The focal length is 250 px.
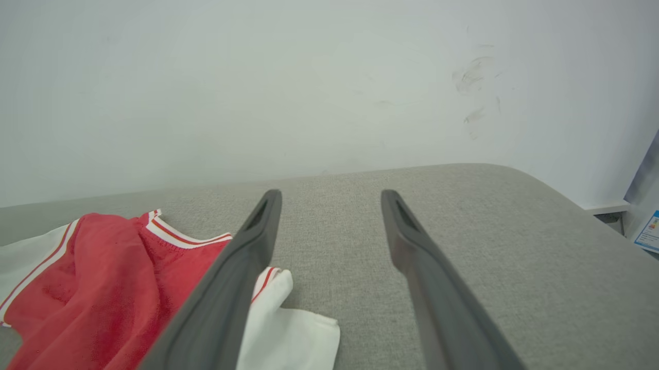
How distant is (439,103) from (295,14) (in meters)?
0.345

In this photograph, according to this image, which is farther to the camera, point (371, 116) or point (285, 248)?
point (371, 116)

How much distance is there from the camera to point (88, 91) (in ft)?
1.702

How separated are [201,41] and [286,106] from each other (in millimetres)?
201

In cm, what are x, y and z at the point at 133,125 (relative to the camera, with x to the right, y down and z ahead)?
(-43.9, -13.1, 55.6)

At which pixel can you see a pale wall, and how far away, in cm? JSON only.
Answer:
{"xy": [309, 77], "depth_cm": 51.5}

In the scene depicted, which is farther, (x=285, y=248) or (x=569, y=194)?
(x=569, y=194)

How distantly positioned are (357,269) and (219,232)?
0.165 metres

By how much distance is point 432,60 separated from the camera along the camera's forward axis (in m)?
0.501

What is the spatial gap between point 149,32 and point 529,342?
70.1 centimetres

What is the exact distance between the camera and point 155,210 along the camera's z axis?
0.322m

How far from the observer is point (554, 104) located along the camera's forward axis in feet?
1.785

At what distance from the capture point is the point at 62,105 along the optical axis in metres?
0.530

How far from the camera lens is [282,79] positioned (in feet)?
1.694

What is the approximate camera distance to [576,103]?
54.2cm

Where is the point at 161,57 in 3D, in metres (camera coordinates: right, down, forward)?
(-0.333, -0.253, 0.492)

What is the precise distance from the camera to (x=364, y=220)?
292mm

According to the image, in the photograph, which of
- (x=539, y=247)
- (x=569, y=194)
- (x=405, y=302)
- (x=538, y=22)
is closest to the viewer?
(x=405, y=302)
